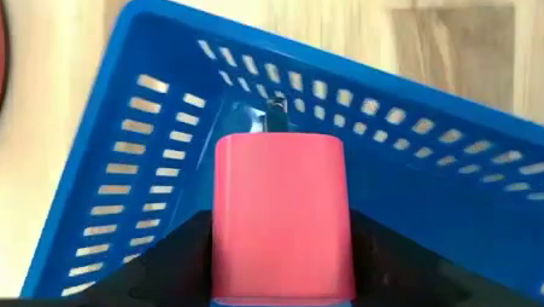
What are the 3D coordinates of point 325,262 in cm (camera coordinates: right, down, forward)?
(1.1, 2.4, 8.6)

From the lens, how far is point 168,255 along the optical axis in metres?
0.075

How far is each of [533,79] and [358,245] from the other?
0.093 meters

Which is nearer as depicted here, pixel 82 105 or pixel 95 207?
pixel 95 207

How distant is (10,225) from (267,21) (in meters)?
0.147

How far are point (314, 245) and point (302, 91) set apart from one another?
0.045 metres

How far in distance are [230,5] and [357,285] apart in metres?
0.116

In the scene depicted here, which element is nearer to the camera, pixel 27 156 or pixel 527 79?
pixel 527 79

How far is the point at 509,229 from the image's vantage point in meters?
0.133

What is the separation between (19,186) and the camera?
0.170m

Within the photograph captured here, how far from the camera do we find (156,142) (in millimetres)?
128

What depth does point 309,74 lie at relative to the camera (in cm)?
9.6

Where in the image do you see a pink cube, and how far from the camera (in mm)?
(281, 229), 88 mm

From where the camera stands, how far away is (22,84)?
172mm

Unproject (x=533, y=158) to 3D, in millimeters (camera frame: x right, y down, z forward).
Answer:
(59, 1, 93)

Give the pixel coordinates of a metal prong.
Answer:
[276,114]

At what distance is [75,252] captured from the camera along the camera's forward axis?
11.2 cm

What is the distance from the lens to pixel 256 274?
84mm

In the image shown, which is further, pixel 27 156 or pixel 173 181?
pixel 27 156
